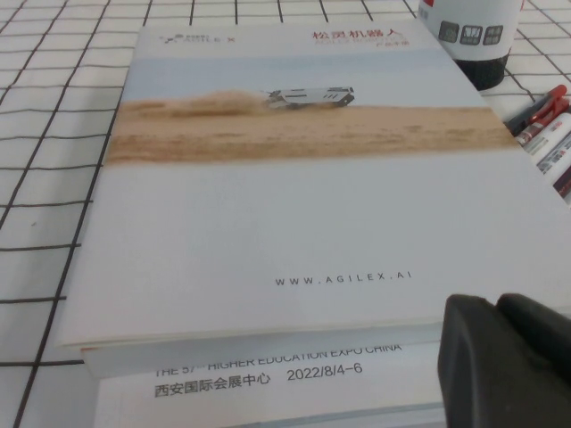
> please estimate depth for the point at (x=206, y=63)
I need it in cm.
The distance between the lens and the point at (x=206, y=63) is 36.0 centimetres.
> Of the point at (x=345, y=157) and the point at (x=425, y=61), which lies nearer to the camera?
Looking at the point at (x=345, y=157) and the point at (x=425, y=61), the camera sits closer to the point at (x=345, y=157).
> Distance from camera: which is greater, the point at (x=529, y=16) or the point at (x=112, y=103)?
Of the point at (x=529, y=16) and the point at (x=112, y=103), the one farther from the camera is the point at (x=529, y=16).
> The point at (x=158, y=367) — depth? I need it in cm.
The picture puts the point at (x=158, y=367) at a depth of 20.6 centimetres.
